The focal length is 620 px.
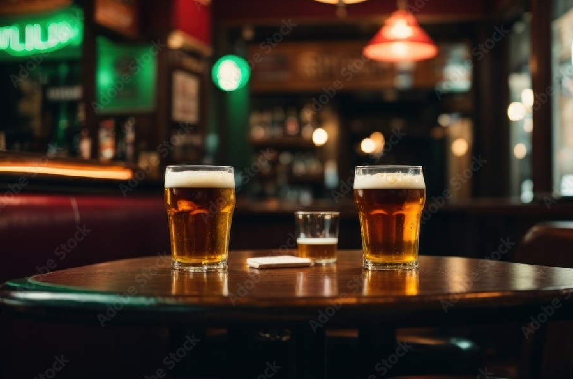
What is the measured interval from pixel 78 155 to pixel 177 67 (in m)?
1.43

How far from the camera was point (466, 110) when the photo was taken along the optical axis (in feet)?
25.2

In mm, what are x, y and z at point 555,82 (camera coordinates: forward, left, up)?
(5124, -2231, 884)

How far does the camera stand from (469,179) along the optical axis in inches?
306

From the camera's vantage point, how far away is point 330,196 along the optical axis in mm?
8821

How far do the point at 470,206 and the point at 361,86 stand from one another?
3.95 m

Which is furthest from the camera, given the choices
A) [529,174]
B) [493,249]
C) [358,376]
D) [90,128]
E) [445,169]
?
[445,169]

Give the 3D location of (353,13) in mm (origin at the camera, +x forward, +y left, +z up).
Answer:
(6869, -746, 1951)

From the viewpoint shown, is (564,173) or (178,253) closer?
(178,253)

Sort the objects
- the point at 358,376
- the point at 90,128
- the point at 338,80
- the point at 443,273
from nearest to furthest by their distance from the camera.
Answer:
the point at 443,273 → the point at 358,376 → the point at 90,128 → the point at 338,80

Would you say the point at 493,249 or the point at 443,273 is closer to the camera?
the point at 443,273

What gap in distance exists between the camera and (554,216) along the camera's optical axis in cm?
325

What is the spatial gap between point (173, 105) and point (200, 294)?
5016mm

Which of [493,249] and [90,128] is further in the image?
[90,128]

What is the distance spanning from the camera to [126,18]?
538 centimetres

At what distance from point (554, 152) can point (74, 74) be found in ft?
13.8

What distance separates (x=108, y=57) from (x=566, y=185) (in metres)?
4.15

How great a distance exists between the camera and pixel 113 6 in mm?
5154

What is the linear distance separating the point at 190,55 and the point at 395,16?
2.49 meters

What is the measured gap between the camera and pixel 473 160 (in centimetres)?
677

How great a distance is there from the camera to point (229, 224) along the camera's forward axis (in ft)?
4.59

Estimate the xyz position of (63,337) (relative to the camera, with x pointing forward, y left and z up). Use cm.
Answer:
(190, 68, -45)

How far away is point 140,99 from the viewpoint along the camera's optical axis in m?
5.74
